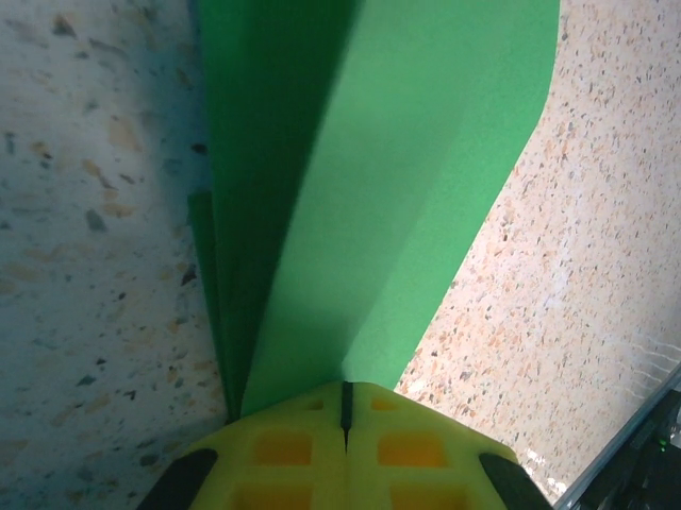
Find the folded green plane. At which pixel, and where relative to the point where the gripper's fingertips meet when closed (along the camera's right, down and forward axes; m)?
(404, 191), offset (0.012, -0.047, -0.010)

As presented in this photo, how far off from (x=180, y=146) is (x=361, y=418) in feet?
0.175

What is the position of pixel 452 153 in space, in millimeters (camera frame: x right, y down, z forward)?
(24, -22, 90)

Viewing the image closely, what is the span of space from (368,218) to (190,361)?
4.0 cm

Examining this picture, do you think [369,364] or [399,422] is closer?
[399,422]

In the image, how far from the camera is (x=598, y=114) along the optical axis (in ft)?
0.470

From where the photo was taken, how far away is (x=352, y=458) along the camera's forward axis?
60 mm

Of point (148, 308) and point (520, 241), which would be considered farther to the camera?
point (520, 241)

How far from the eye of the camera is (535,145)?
0.121 meters

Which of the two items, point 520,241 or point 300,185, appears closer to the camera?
point 300,185

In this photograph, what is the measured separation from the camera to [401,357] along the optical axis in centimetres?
10.3

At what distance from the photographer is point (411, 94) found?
0.249ft

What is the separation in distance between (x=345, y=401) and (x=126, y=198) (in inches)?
2.04

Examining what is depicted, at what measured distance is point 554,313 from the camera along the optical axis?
0.163 metres

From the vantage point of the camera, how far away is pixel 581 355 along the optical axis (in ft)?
0.646

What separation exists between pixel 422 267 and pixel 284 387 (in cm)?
4.1

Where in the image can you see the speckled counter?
(596, 244)

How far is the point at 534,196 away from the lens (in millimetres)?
128

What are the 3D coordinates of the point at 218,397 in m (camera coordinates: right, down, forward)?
(-0.022, 0.026, 0.074)
